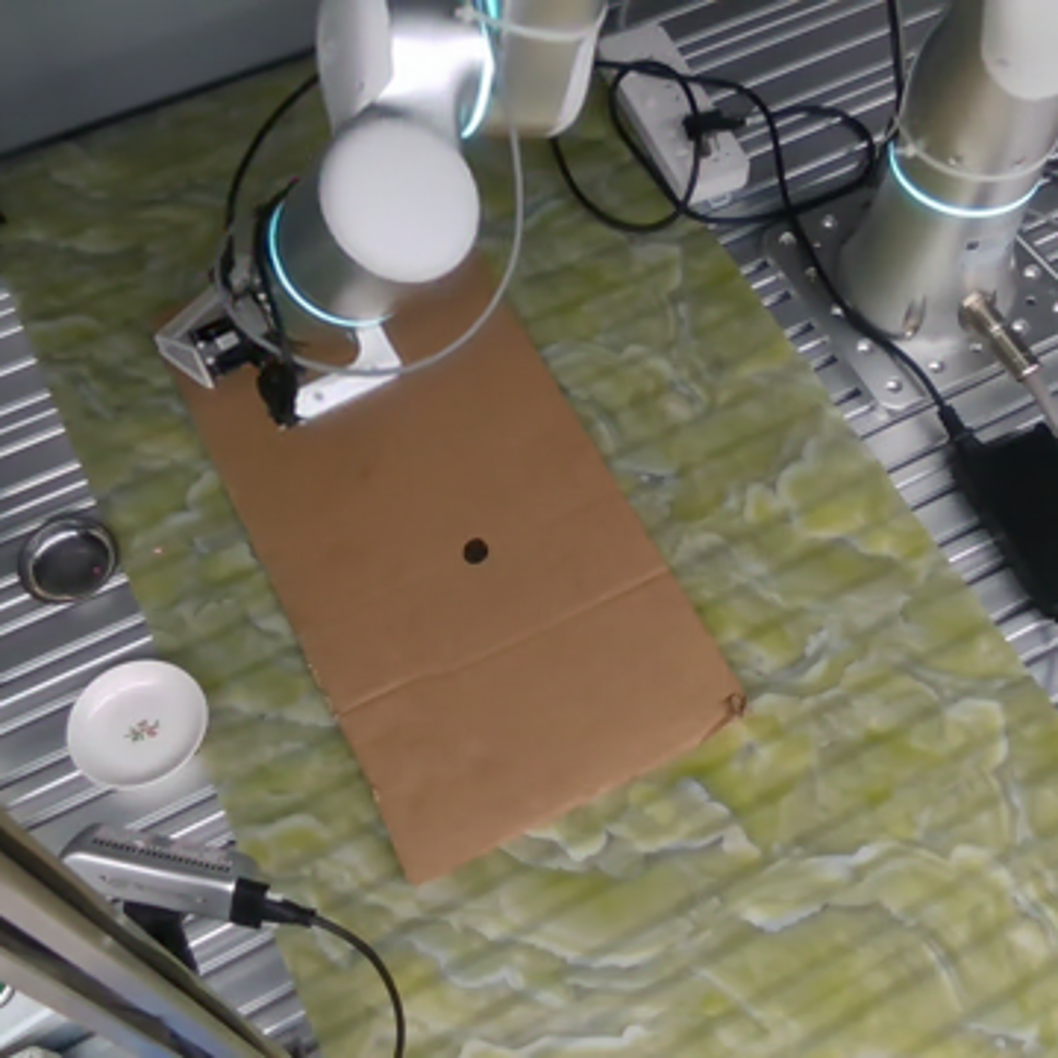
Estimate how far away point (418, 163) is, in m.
0.760
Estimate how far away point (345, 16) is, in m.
0.816
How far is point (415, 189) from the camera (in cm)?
75.9
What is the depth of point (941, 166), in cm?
106.1
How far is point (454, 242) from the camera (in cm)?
77.2
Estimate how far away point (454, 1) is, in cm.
84.1
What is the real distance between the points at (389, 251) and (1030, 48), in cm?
47.8
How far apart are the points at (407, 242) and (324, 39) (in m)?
0.178
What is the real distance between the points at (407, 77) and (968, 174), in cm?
47.0
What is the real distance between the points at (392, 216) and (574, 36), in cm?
19.3
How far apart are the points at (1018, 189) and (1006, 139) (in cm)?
6.9
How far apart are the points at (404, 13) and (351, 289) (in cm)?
16.9
